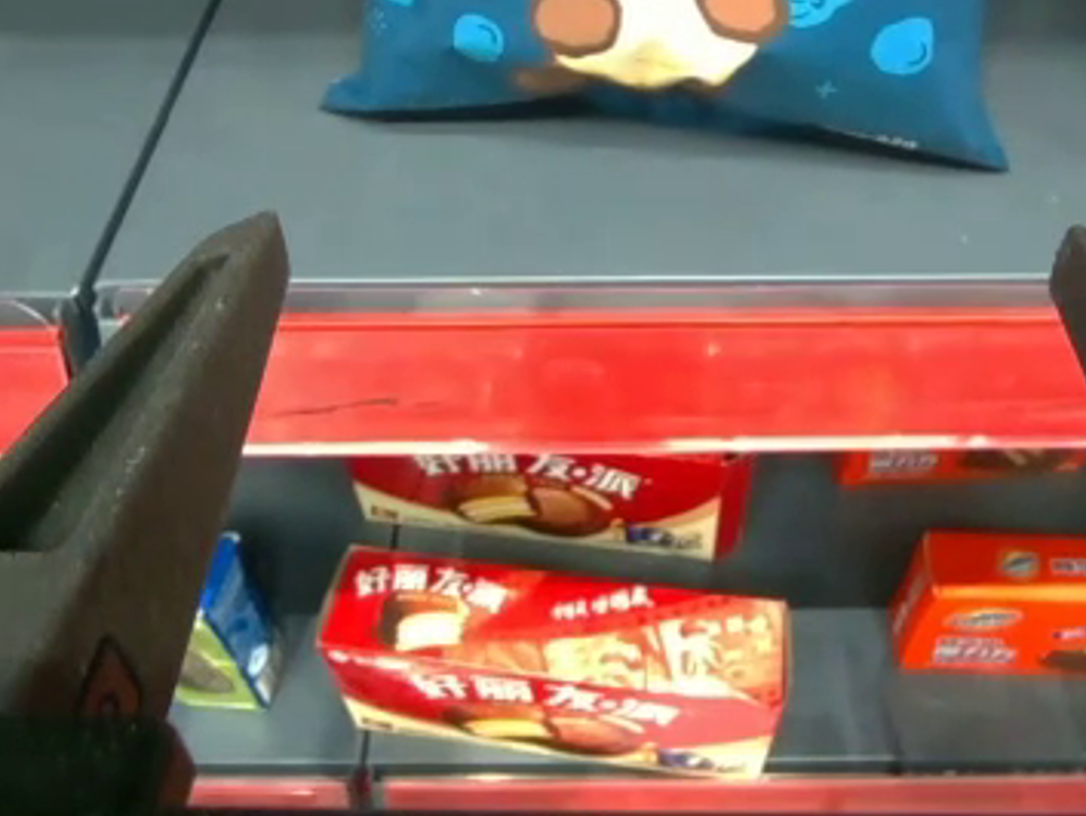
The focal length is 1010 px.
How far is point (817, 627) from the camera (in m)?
0.678
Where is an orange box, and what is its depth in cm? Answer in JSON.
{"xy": [1050, 605], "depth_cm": 60.4}
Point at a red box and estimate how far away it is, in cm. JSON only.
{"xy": [526, 661], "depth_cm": 53.9}
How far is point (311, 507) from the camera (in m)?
0.697
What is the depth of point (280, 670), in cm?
64.0
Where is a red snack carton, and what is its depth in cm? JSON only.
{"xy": [967, 470], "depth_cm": 66.4}
